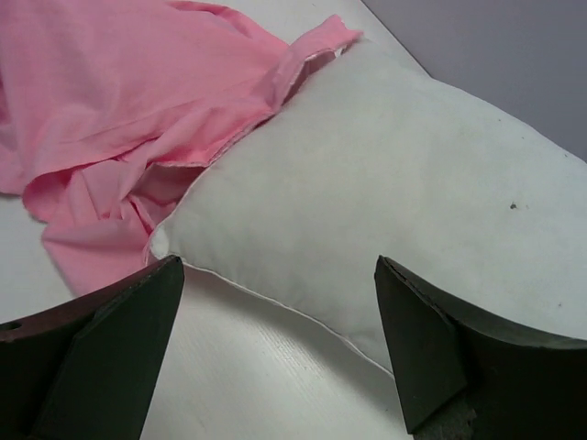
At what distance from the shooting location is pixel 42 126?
1.321ft

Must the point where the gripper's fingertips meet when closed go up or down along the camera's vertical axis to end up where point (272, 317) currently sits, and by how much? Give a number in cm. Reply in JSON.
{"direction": "down", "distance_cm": 8.9}

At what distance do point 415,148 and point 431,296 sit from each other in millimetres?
228

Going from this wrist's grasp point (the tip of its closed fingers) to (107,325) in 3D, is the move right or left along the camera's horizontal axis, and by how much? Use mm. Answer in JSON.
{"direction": "left", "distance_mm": 41}

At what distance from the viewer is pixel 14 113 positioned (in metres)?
0.397

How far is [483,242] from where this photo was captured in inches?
10.81

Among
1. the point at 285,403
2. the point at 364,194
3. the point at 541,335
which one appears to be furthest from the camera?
the point at 285,403

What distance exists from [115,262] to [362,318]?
24.6 centimetres

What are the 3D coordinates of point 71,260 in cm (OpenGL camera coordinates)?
(-21.7, -3.4, -34.7)

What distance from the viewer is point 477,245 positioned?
0.274 metres

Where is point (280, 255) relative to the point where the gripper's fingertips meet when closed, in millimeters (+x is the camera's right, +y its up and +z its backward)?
(-5, -9, -154)

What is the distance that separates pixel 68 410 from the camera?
75 mm

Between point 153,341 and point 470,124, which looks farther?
point 470,124

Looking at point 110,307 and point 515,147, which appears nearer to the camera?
point 110,307

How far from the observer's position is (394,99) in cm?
32.7

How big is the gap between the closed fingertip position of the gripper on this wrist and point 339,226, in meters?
0.148

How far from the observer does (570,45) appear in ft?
1.329

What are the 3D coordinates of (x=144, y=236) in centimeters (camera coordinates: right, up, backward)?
(-14.5, -1.0, -34.8)

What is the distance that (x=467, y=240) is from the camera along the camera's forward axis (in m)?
0.275

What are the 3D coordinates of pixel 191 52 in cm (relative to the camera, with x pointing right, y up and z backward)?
(-13.9, 23.4, -48.2)

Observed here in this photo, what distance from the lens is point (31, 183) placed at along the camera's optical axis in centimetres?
39.4

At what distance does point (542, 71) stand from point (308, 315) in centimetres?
41.9

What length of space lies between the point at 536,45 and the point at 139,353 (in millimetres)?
537

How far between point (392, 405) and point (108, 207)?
37.4 centimetres

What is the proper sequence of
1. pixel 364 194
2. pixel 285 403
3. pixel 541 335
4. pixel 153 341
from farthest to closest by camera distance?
pixel 285 403
pixel 364 194
pixel 153 341
pixel 541 335

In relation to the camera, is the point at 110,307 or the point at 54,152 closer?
the point at 110,307

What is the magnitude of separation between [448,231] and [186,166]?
25.1 cm
